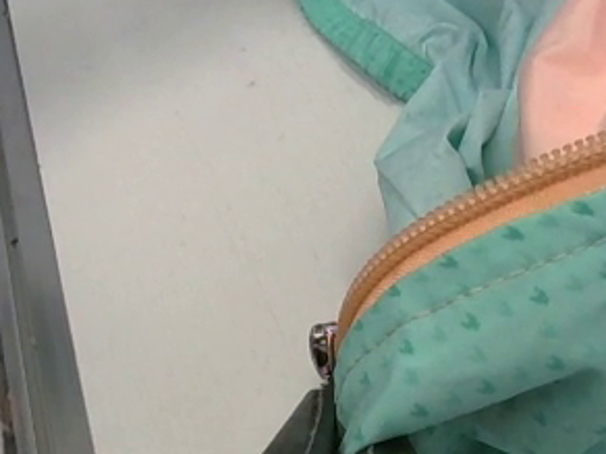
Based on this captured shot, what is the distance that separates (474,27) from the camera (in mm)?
382

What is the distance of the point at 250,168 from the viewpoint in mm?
419

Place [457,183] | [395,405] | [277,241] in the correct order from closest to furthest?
1. [395,405]
2. [457,183]
3. [277,241]

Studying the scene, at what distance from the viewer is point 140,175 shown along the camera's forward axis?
45.6 cm

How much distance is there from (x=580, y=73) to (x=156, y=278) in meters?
0.232

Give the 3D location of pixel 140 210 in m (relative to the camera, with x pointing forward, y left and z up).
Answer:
(0.435, 0.083, 0.007)

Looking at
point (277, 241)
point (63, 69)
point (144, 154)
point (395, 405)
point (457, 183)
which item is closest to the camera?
point (395, 405)

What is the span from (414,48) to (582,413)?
30.0 cm

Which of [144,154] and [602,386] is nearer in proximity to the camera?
[602,386]

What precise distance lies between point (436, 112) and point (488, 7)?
11.2 centimetres

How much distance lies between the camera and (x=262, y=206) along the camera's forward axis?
397 millimetres

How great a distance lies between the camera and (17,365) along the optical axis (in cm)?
40.6

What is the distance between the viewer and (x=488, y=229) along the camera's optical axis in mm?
125

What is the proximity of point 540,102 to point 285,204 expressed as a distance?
0.579 feet

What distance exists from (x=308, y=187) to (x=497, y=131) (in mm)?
128

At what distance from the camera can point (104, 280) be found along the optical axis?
1.349ft

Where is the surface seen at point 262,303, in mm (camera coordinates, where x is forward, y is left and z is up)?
(357, 17, -34)

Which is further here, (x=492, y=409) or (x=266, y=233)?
(x=266, y=233)

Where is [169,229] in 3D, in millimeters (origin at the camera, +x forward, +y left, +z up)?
(416, 66, -2)

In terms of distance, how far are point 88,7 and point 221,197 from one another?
259 millimetres

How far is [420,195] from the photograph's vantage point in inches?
10.61

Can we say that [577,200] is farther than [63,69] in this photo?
No

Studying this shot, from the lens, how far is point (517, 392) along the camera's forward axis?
4.51 inches
